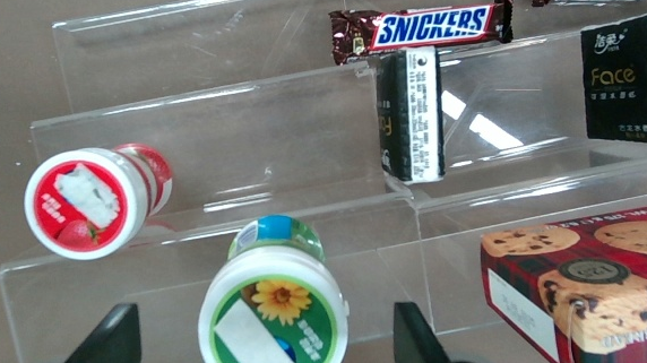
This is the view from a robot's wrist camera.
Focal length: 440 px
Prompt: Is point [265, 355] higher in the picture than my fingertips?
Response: No.

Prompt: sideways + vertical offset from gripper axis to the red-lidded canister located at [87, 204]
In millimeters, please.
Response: Left: 92 millimeters; up: 24 millimeters.

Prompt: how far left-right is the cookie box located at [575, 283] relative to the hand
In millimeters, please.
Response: Right: 120 millimeters.

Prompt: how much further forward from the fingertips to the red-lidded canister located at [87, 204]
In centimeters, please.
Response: 5.8 centimeters.

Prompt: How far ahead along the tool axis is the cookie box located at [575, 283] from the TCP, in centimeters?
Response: 1.7 centimeters.

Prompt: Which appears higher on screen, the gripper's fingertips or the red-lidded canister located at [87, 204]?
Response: The red-lidded canister located at [87, 204].

